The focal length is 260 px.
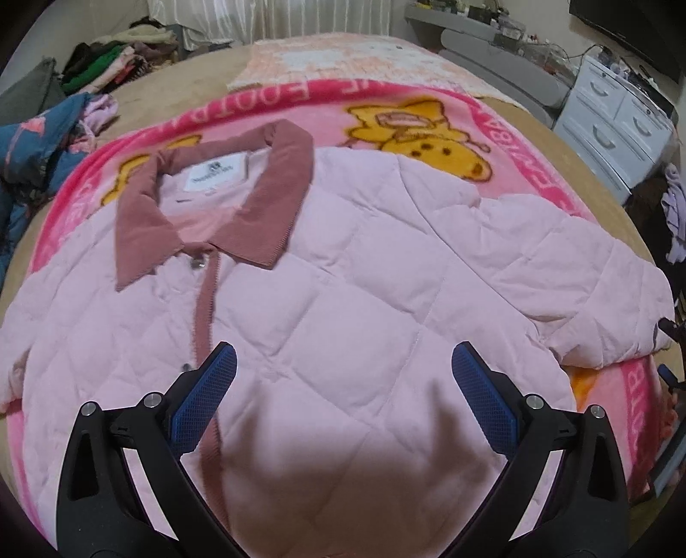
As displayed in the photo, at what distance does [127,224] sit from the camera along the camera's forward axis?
195 millimetres

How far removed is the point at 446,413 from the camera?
130 millimetres

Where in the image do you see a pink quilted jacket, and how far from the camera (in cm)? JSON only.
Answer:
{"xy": [343, 274], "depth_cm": 18.2}

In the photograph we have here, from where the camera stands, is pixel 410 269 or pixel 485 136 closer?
pixel 410 269

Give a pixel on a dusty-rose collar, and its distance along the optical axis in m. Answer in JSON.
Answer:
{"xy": [257, 189], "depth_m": 0.215}

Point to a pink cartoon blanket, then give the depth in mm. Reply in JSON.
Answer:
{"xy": [428, 112], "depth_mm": 365}

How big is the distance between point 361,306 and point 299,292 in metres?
0.043

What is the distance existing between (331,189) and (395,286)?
10.5 cm

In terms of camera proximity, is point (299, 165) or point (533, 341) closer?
point (533, 341)

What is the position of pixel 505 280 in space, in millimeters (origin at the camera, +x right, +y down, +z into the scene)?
(121, 6, 170)

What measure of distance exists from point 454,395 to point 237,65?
101.7 centimetres

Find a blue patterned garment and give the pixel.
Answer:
(30,142)

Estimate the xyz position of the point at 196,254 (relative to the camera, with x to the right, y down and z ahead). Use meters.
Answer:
(-0.121, -0.015, 0.193)

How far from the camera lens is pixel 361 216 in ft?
0.683

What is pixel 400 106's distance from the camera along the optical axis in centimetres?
36.9

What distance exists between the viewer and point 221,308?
16.9cm

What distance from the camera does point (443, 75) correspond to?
0.548m

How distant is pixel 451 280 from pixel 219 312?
163mm

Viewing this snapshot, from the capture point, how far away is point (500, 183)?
0.922 feet

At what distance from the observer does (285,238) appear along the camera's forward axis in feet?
0.646
